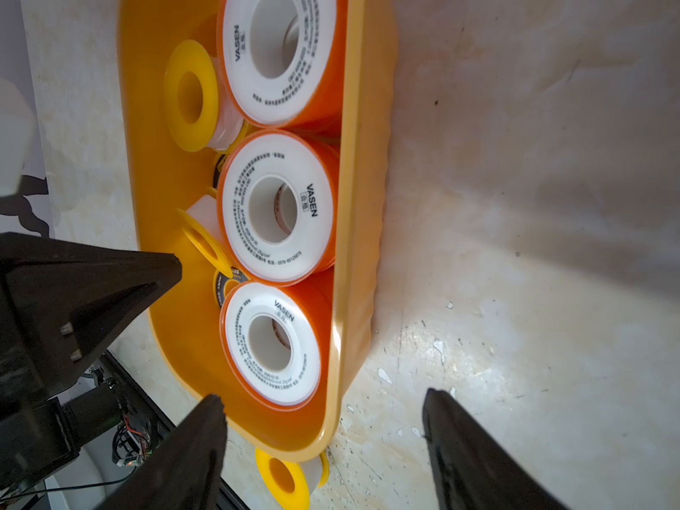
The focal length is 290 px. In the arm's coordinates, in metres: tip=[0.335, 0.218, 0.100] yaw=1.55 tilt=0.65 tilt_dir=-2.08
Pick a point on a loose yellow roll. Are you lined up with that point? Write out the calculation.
Loose yellow roll: at (284, 479)
Going straight down, the gripper lands at: (412, 316)
Gap right in the image ≈ -0.090 m
Gap up in the image ≈ -0.147 m
Image right, in the arm's axes = (cos(yaw), sin(yaw)) = (cos(1.55), sin(1.55)) = (0.021, 1.000)
Image up, in the arm's axes = (-sin(yaw), cos(yaw)) = (-1.000, 0.021)
Move = gap right × image right + gap up × image up = -0.090 × (0.021, 1.000) + (-0.147) × (-1.000, 0.021) = (0.145, -0.093) m
Target = tip + move = (0.335, 0.218) + (0.145, -0.093) = (0.480, 0.125) m
Distance to move = √(0.145² + (-0.093)²) = 0.172 m
Lined up (within 0.02 m)? 0.172 ≥ 0.02, so no
